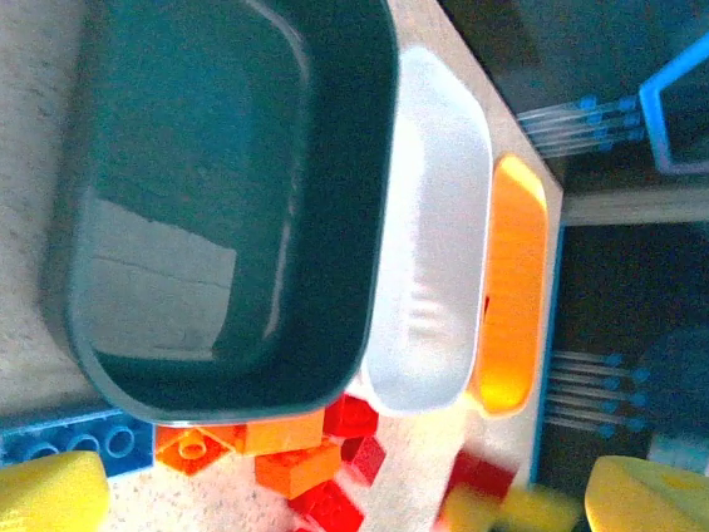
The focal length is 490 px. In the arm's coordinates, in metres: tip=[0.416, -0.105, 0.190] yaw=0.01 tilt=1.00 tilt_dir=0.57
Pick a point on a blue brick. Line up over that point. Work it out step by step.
Blue brick: pixel (97, 427)
Going straight down, the gripper lands at: (13, 379)
Offset right in the image: about 0.026 m
Offset up in the image: about -0.022 m
Image right, in the arm's axes = (cos(yaw), sin(yaw)) = (cos(0.01), sin(0.01)) = (1.000, 0.010)
Image up, in the arm's axes = (-sin(yaw), cos(yaw)) = (-0.010, 1.000)
Move = offset right * image right + offset up * image up = 0.026 * (1.000, 0.010) + (-0.022) * (-0.010, 1.000) = (0.026, -0.022) m
New position = tip + move = (0.416, -0.105) + (0.026, -0.022) = (0.442, -0.127) m
Distance to move = sqrt(0.026^2 + (-0.022)^2) = 0.034 m
Already lined up (within 0.02 m)? 0.034 >= 0.02, so no
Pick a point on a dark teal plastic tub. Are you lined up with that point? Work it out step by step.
Dark teal plastic tub: pixel (211, 264)
Going straight down, the gripper lands at: (13, 379)
Offset right in the image: about 0.094 m
Offset up in the image: about 0.052 m
Image right, in the arm's axes = (cos(yaw), sin(yaw)) = (cos(0.01), sin(0.01)) = (1.000, 0.010)
Image up, in the arm's axes = (-sin(yaw), cos(yaw)) = (-0.010, 1.000)
Move = offset right * image right + offset up * image up = 0.094 * (1.000, 0.010) + 0.052 * (-0.010, 1.000) = (0.093, 0.053) m
New position = tip + move = (0.416, -0.105) + (0.093, 0.053) = (0.509, -0.052) m
Distance to move = sqrt(0.093^2 + 0.053^2) = 0.107 m
Lined up (within 0.02 m)? 0.107 >= 0.02, so no
